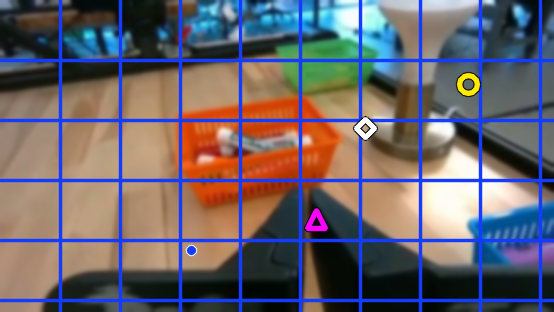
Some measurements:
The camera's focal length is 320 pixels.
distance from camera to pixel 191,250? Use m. 0.269 metres
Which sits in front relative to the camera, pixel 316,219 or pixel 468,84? pixel 316,219
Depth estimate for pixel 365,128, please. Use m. 0.424 metres
